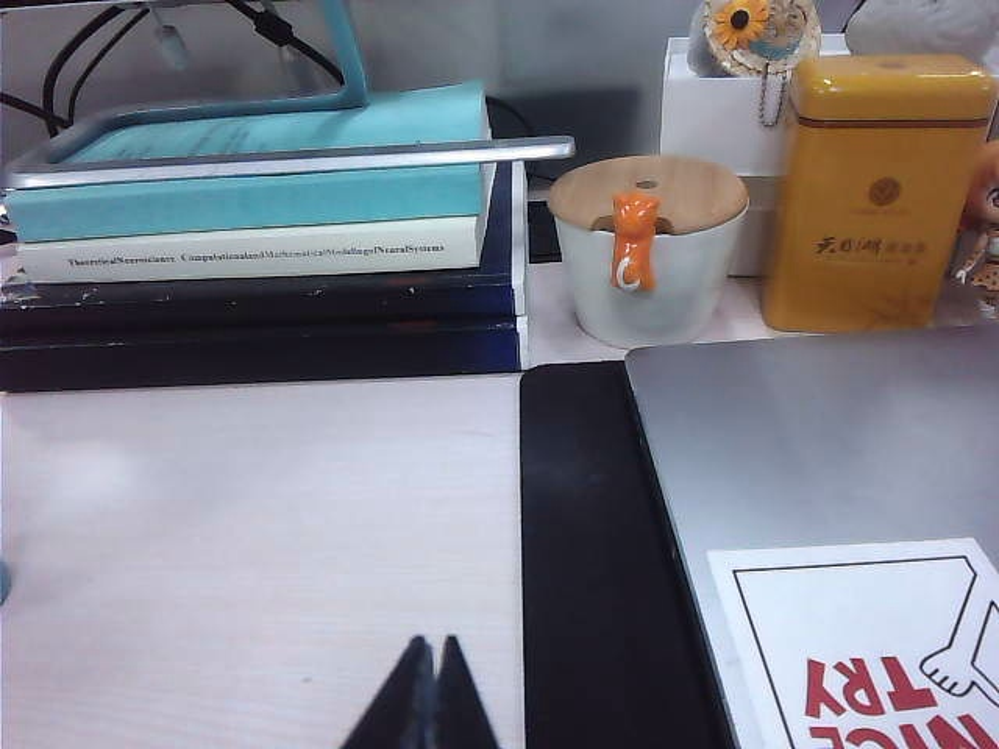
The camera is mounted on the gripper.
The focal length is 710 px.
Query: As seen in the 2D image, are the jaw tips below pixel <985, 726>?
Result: No.
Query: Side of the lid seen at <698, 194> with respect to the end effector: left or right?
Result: Right.
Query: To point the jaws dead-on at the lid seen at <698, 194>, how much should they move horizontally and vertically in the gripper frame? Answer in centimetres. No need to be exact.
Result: Shift 10 cm right and 3 cm down.
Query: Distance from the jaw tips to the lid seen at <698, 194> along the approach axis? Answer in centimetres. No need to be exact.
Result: Estimated 30 cm.
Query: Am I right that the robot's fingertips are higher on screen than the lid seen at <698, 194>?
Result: No.
